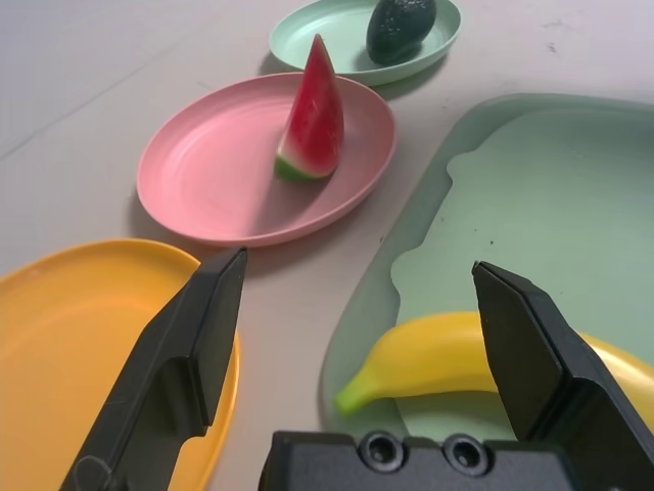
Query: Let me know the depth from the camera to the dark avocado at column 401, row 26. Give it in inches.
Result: About 14.4 inches.
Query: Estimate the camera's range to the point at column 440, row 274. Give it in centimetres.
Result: About 23.0 centimetres.
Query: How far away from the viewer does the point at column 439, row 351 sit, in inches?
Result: About 6.6 inches.
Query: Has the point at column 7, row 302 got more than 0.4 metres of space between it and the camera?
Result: No.
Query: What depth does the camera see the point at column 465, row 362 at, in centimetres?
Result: About 16.4 centimetres.
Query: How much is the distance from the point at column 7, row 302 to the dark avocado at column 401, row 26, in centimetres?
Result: About 37.9 centimetres.
